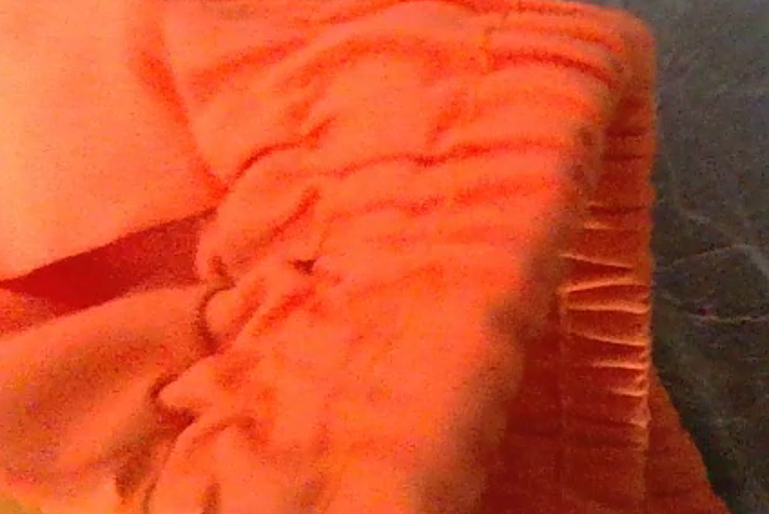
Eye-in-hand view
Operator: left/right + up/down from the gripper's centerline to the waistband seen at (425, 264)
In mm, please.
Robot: Left 4 mm / up 40 mm
